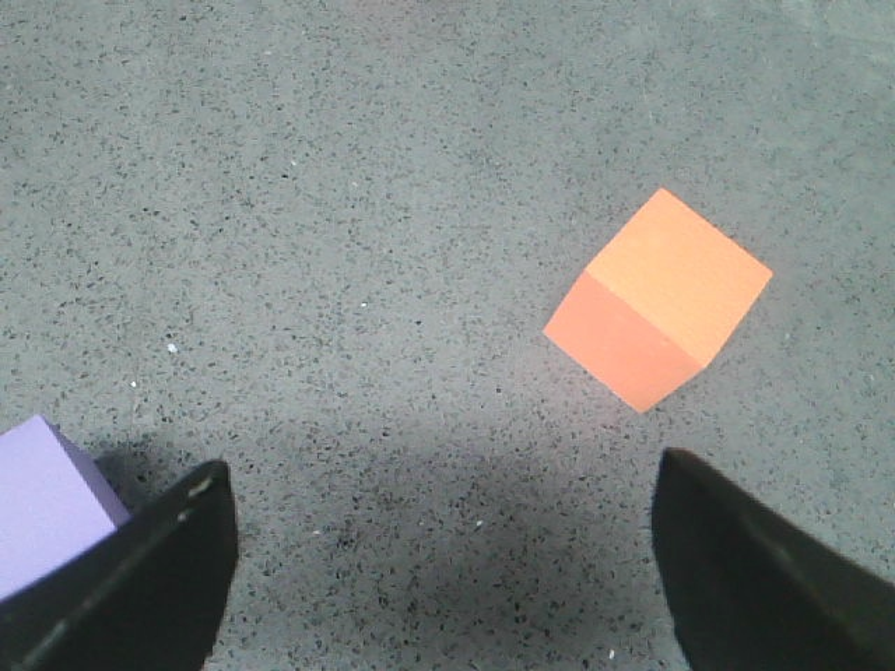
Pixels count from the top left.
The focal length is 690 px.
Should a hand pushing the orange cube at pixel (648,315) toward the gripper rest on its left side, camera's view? no
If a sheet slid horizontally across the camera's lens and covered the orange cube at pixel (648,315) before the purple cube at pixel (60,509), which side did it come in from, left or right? right
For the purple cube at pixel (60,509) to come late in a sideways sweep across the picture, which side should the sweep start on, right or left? right
